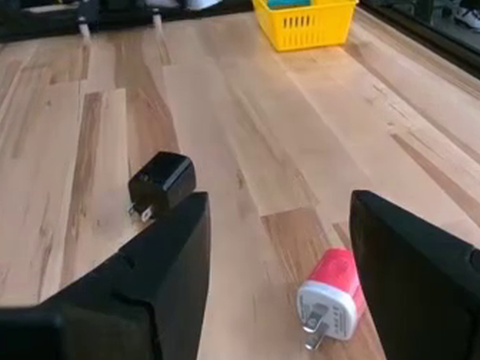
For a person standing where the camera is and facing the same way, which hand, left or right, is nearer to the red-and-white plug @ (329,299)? right
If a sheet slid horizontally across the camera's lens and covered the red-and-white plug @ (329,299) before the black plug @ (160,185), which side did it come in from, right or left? right
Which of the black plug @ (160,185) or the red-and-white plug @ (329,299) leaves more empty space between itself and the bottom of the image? the black plug
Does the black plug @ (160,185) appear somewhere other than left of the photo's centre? no
